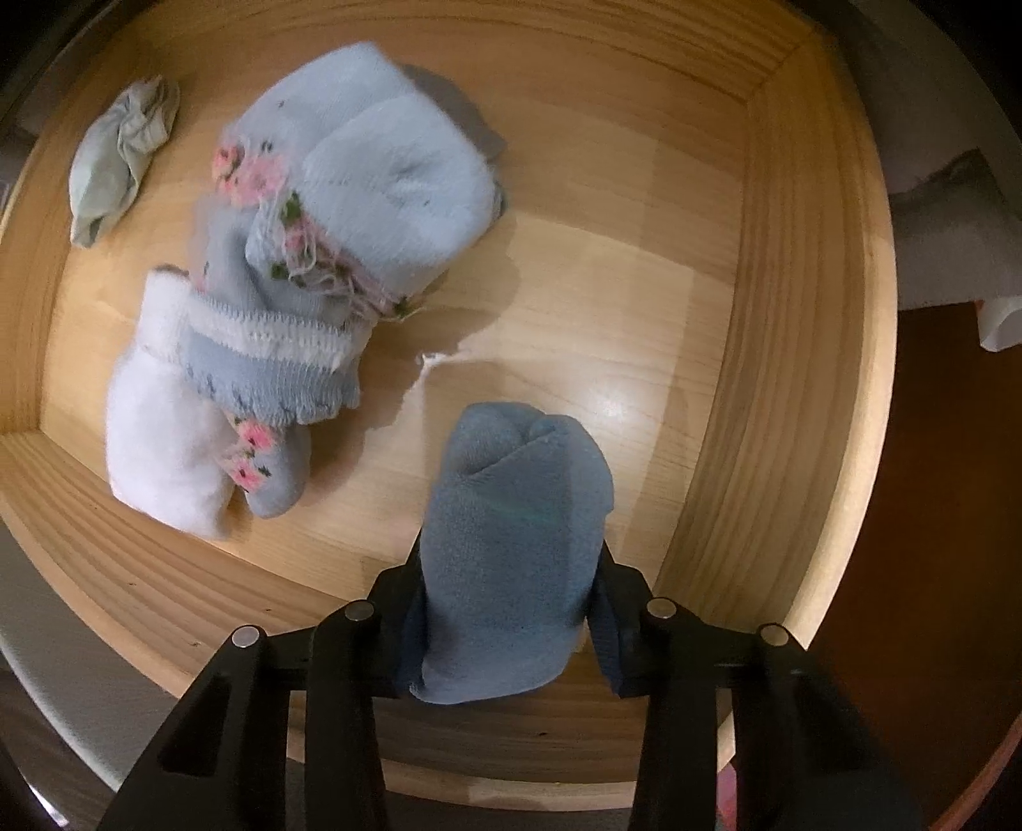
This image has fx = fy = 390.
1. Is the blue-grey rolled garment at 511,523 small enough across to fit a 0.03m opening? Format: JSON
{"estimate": false}
